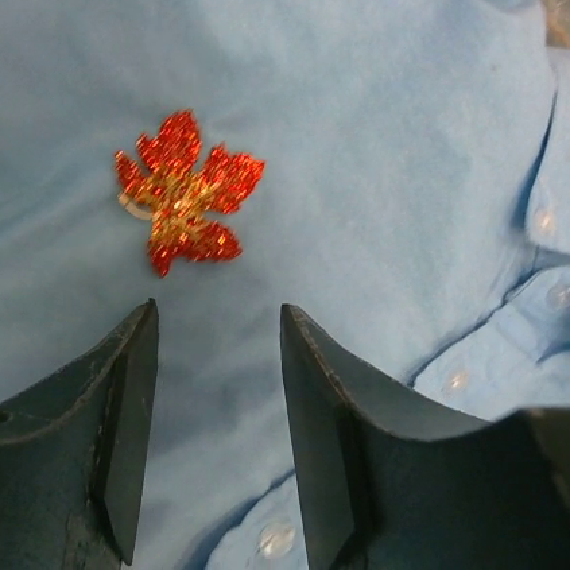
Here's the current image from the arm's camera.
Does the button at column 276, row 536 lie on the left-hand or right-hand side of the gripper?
Right
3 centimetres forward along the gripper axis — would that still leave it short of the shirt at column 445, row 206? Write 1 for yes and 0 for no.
1
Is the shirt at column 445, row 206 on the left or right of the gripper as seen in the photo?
Right
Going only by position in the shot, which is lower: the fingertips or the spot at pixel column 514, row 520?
The spot at pixel column 514, row 520
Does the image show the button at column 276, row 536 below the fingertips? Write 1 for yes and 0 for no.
1
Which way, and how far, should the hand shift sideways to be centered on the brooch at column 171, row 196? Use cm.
1.3 centimetres left
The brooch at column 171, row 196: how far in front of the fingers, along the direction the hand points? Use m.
About 0.027 metres
